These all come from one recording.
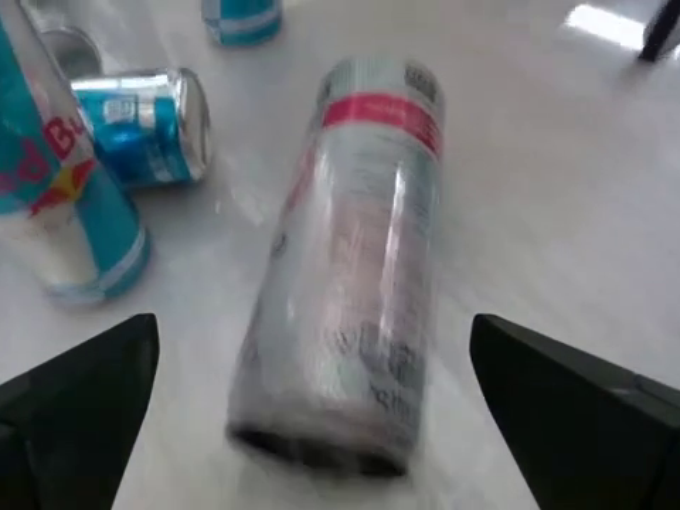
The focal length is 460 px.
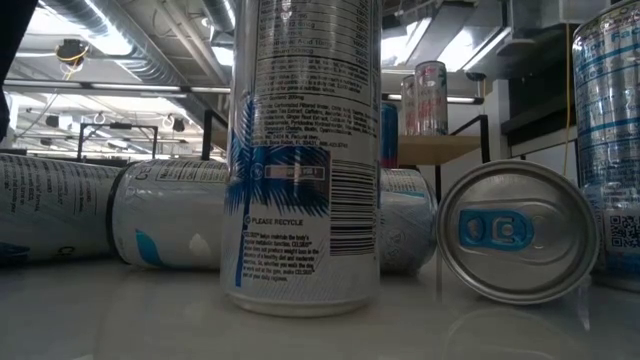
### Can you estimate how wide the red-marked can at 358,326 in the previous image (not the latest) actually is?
4.9 centimetres

